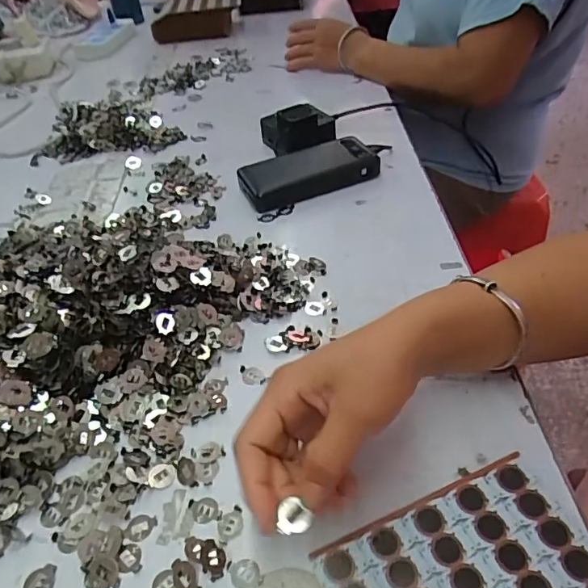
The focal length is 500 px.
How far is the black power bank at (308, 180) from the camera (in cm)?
56.9
